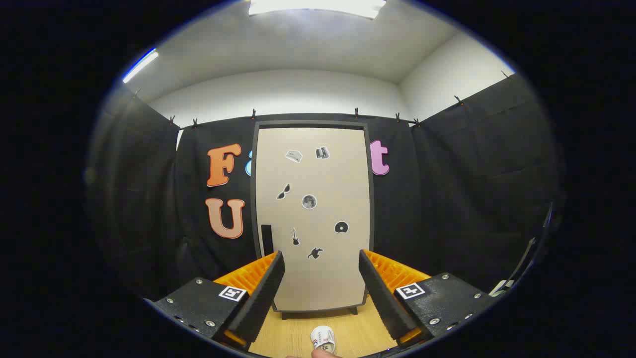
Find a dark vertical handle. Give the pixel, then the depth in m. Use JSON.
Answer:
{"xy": [267, 239], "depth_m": 0.407}

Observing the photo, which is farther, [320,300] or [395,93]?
[395,93]

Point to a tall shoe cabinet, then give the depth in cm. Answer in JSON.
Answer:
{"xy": [313, 219], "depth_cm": 45.2}

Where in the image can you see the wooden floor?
(293,333)

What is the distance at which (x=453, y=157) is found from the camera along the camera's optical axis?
0.784 metres

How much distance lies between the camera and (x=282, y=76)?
125.1cm

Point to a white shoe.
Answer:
(323, 339)

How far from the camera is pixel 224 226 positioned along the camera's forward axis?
0.866 metres

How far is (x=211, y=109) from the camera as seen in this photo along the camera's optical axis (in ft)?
3.435

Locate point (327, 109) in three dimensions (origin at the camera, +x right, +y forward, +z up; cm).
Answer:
(5.1, 128.5, 76.2)

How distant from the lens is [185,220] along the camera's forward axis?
2.625ft

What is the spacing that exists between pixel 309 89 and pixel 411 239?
1688 mm

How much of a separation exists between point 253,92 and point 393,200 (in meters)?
1.554

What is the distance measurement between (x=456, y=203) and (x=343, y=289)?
0.886 meters

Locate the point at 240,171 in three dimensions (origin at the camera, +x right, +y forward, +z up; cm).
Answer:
(-49.9, 91.3, 10.1)

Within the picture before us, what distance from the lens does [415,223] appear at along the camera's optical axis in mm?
1000

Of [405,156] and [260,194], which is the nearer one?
[260,194]

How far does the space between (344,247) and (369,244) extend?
8.3cm

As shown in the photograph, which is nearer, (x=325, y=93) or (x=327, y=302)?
(x=327, y=302)

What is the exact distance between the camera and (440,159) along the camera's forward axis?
2.892 feet

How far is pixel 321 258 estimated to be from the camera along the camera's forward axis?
1.454 feet
